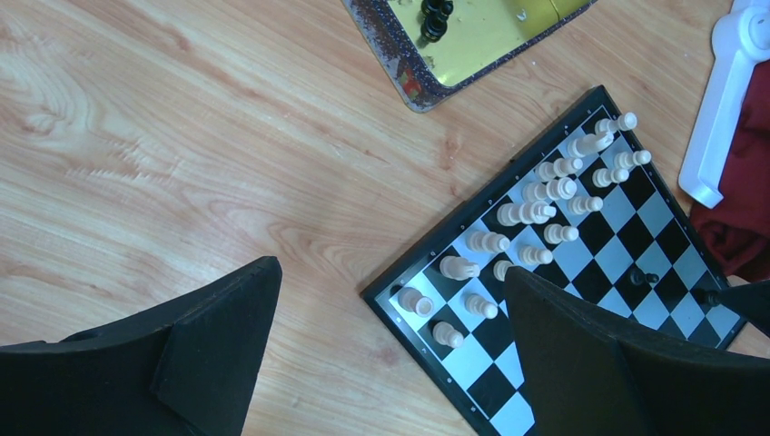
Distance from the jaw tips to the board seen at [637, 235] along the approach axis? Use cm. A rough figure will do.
14
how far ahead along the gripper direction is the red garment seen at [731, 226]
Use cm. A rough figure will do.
15
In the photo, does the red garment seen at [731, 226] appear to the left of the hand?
no
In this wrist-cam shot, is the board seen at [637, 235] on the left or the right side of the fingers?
right
